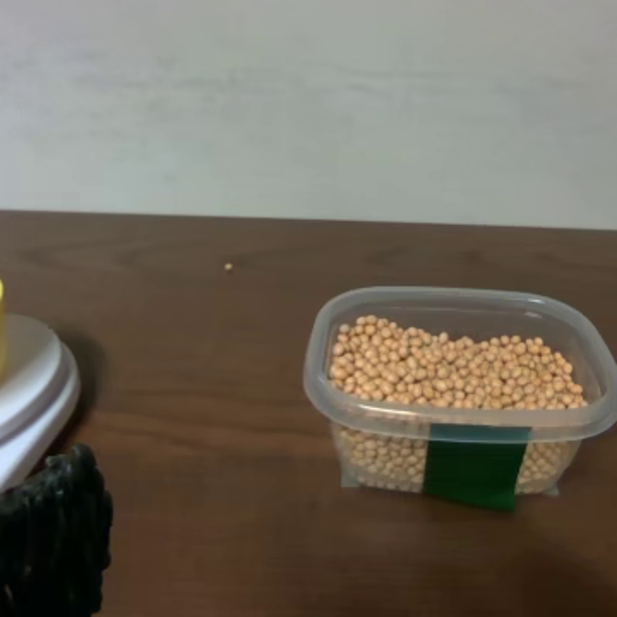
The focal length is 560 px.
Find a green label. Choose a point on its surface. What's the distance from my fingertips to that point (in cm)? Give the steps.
Where the fingertips would meet: pixel (370, 509), depth ≈ 9.5 cm
Green label: pixel (470, 477), depth ≈ 28.0 cm
Ahead = object depth - fingertip depth = 28.0 - 9.5 = 18.5 cm
Right of the fingertips ≈ 5.0 cm
Down from the fingertips ≈ 5.2 cm
Total distance = sqrt(ahead^2 + right^2 + down^2) = sqrt(18.5^2 + 5.0^2 + 5.2^2) = 19.9 cm
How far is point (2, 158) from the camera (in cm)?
58.6
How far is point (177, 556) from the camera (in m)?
0.27
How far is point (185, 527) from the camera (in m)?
0.28
